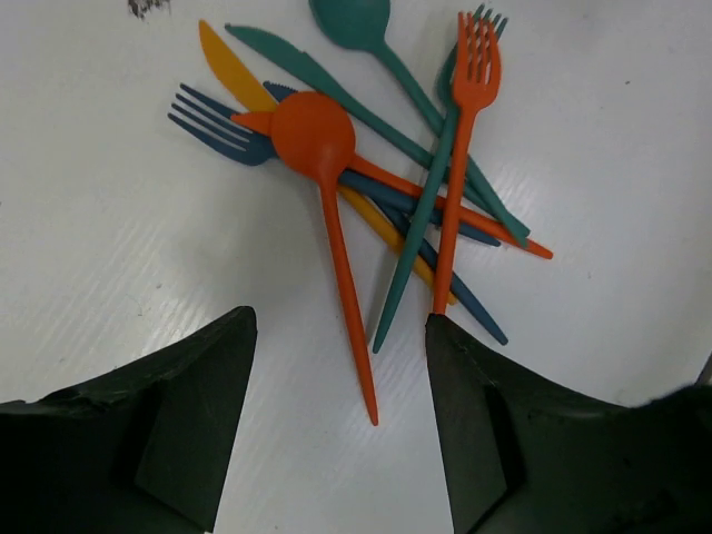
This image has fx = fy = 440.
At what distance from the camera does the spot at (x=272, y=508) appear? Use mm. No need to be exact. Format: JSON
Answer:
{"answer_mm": 228}
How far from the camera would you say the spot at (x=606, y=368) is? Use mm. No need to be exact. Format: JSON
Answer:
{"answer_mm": 267}
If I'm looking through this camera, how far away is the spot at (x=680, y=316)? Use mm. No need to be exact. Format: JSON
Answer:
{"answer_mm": 276}
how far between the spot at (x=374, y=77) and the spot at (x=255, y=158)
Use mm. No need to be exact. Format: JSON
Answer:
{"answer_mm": 75}
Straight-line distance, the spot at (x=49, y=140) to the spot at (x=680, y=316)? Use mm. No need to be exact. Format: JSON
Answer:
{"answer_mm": 366}
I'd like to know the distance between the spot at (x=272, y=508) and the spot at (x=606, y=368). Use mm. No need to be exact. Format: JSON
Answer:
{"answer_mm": 213}
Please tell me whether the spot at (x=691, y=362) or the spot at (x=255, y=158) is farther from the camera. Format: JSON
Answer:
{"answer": "spot at (x=691, y=362)"}
